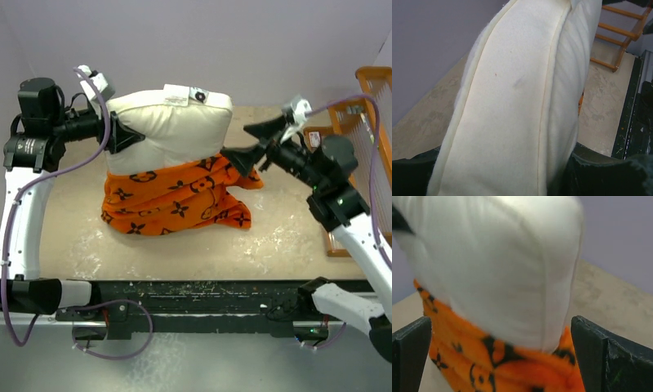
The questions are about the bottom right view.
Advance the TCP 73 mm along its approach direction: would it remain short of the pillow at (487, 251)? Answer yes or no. no
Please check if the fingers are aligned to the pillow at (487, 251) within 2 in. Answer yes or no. yes
